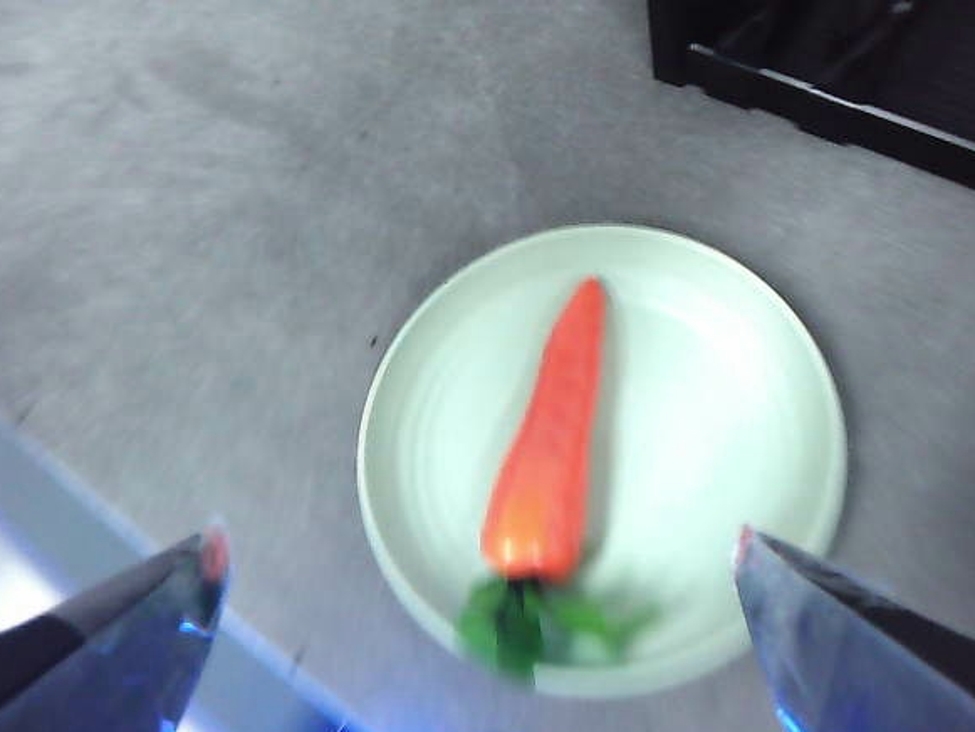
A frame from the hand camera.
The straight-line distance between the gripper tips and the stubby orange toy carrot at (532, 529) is 163 mm.
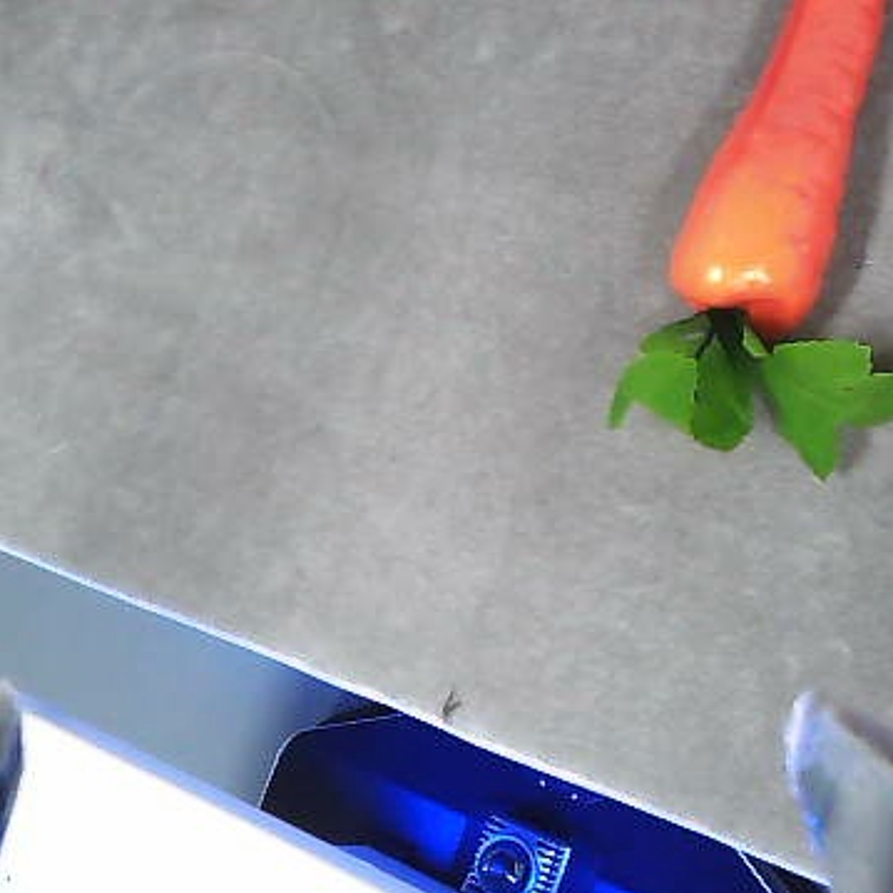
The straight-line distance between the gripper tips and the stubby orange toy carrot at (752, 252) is 211 mm.
